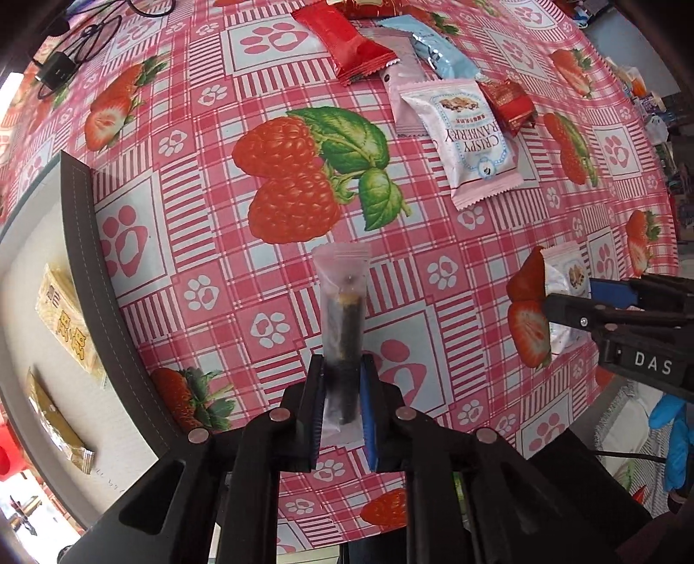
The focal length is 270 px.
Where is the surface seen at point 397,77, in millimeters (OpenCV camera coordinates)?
(35, -134, 121)

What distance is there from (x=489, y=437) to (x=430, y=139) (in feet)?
0.49

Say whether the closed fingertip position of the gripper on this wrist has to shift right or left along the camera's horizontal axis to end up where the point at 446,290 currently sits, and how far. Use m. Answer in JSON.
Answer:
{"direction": "right", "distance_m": 0.058}

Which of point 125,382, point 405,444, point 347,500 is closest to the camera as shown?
point 405,444

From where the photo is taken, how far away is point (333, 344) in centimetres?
10.7

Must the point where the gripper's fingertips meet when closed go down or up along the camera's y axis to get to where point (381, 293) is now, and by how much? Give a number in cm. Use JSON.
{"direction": "up", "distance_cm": 3.6}

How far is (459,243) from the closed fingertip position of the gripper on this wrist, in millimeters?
93

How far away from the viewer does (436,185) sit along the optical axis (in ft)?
0.44

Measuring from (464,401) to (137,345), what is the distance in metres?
0.20

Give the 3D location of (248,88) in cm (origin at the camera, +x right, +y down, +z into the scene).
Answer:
(-5.4, -12.2, 11.5)

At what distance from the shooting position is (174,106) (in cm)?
10.9

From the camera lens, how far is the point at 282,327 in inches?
4.99

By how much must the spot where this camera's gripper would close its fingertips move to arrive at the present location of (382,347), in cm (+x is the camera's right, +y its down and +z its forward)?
(2.2, -0.8, 0.4)

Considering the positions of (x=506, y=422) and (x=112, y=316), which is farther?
(x=506, y=422)

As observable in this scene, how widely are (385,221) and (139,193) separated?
0.14 metres

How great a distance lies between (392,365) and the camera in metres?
0.14

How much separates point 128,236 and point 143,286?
32 mm

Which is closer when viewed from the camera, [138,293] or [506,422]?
[138,293]

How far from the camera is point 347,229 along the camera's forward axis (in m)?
0.13

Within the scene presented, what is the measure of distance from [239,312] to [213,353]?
26 millimetres

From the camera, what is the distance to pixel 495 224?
14.0cm

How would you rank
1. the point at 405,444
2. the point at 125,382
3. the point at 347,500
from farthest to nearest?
the point at 347,500 → the point at 125,382 → the point at 405,444

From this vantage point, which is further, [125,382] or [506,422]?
[506,422]

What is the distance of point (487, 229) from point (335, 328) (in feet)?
0.36

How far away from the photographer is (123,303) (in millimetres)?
114

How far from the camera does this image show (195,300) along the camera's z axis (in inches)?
4.71

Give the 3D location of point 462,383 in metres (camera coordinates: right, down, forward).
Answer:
(0.074, 0.053, 0.143)
